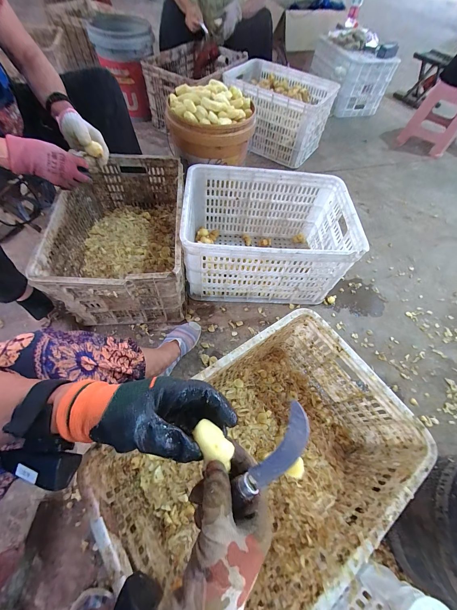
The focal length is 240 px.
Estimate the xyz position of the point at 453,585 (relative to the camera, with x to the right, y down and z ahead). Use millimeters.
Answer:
(374, 466, 397)

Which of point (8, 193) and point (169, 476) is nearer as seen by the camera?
point (169, 476)

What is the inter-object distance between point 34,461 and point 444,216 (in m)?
1.719

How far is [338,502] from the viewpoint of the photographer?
46.5cm

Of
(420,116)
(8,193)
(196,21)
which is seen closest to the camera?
(8,193)

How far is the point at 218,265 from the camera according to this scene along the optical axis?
68.8 centimetres

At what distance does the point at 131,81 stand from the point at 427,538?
6.476ft

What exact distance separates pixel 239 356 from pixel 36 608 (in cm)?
64.2

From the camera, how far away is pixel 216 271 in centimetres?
71.2

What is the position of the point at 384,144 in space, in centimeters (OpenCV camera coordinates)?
(99.3, -101.8, 151.3)

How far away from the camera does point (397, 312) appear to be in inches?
35.26

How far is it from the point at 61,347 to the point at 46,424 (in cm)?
12.4

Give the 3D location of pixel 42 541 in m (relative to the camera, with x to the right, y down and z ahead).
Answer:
(-0.401, 0.511, 0.515)

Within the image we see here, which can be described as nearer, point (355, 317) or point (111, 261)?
point (111, 261)

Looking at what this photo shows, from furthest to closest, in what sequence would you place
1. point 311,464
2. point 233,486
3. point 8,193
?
1. point 8,193
2. point 311,464
3. point 233,486

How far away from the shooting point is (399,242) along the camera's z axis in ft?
3.570

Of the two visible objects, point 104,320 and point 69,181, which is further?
point 104,320

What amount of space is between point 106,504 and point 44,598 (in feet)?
1.169

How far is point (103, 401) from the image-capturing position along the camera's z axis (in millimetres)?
240

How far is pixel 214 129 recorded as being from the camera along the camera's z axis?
76.2 cm

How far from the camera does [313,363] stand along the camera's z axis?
0.625 metres

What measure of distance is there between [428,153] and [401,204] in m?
0.628

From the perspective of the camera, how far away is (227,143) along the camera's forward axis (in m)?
0.801
